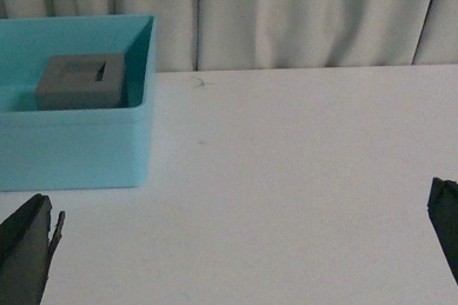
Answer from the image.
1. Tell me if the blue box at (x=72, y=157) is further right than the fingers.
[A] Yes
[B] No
[B] No
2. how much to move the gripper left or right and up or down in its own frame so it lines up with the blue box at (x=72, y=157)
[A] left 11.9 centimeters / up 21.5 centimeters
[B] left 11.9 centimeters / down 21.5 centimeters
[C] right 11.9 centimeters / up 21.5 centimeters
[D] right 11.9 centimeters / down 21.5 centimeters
[B] left 11.9 centimeters / down 21.5 centimeters
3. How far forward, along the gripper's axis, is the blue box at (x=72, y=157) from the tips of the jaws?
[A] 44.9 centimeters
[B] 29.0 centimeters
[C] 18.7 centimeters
[B] 29.0 centimeters
